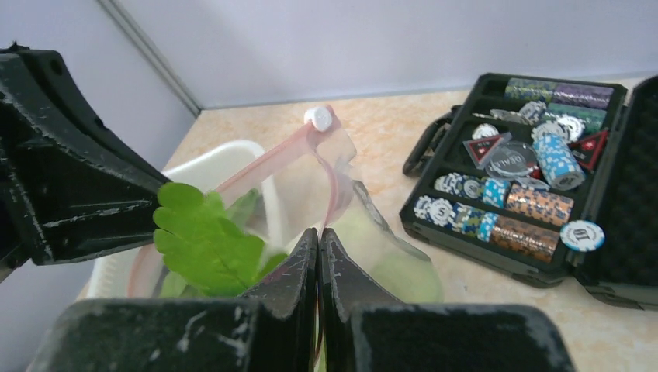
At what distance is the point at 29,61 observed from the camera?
0.151m

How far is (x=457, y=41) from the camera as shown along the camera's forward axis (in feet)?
2.024

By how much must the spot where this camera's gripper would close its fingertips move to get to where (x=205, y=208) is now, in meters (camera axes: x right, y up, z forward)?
(-0.056, 0.011, 0.012)

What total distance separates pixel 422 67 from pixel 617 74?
1.094 feet

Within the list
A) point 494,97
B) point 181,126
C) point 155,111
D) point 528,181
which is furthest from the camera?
point 181,126

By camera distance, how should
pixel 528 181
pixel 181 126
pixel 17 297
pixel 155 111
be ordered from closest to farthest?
pixel 528 181 < pixel 17 297 < pixel 155 111 < pixel 181 126

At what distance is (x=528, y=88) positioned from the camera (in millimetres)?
525

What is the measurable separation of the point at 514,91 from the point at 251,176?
508mm

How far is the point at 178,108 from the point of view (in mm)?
955

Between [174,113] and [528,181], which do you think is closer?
[528,181]

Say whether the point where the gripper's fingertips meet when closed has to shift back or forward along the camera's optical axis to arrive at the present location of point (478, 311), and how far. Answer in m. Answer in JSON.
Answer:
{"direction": "back", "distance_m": 0.116}

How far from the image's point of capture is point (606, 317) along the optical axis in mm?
374

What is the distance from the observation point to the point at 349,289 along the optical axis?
8.3cm

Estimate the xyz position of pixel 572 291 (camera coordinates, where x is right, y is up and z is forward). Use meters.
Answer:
(0.293, -0.124, 0.400)

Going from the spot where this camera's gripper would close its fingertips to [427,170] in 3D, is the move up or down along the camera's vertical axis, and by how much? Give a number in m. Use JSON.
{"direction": "up", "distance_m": 0.047}

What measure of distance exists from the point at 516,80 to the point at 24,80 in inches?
23.69

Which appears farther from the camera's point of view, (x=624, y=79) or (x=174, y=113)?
(x=174, y=113)

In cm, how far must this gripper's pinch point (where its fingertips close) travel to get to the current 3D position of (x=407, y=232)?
36.4

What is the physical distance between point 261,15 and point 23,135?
2.089 feet

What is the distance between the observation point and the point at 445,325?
0.032m

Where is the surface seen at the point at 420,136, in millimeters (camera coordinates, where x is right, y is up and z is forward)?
(171, 98, 628)

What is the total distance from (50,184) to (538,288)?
0.486 metres

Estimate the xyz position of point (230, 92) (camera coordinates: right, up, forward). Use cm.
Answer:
(-26.9, 26.0, 91.0)

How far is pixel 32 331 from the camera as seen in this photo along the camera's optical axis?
2.185ft

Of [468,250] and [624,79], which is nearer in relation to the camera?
[468,250]

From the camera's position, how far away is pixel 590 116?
45.3 cm
